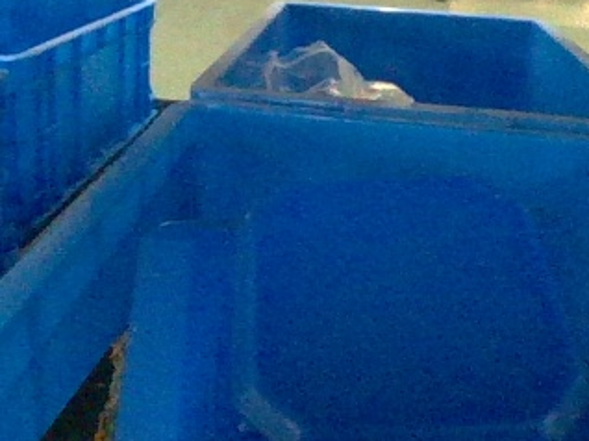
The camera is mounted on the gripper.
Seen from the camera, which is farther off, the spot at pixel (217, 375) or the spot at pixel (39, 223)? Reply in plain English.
My answer is the spot at pixel (39, 223).
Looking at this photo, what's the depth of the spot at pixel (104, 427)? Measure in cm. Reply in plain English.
Its depth is about 6.8 cm.
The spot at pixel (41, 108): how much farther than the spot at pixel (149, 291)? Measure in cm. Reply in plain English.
by 59.1 cm
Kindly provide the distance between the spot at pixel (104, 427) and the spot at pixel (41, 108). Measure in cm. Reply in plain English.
That's roughly 64.6 cm.
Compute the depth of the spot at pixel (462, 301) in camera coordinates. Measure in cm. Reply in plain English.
Maybe 7.0 cm.
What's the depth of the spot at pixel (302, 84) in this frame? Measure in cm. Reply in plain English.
Depth: 75.7 cm.
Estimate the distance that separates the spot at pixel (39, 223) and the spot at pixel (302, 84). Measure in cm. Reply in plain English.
About 29.1 cm, straight-line.
